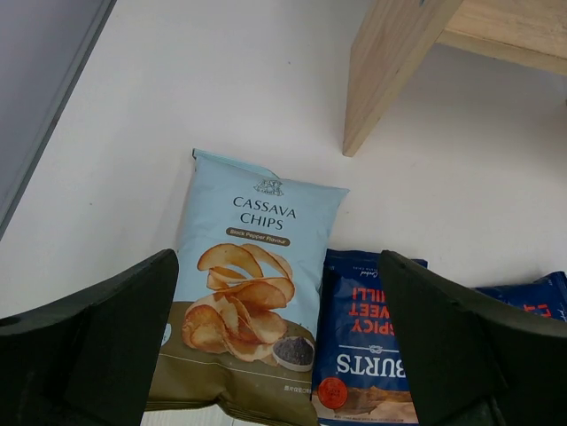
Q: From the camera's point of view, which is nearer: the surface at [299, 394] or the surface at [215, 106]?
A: Comparing the surface at [299, 394] and the surface at [215, 106], the smaller distance from the camera belongs to the surface at [299, 394].
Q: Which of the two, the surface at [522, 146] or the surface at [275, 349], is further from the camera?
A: Looking at the surface at [522, 146] and the surface at [275, 349], the one further back is the surface at [522, 146].
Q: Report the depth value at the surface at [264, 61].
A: Along the camera's viewing axis, the surface at [264, 61] is 0.502m out.
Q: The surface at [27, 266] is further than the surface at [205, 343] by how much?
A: The surface at [27, 266] is farther from the camera than the surface at [205, 343] by 0.069m.
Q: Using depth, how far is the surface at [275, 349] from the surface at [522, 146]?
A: Straight-line distance, the surface at [275, 349] to the surface at [522, 146]: 0.496m.
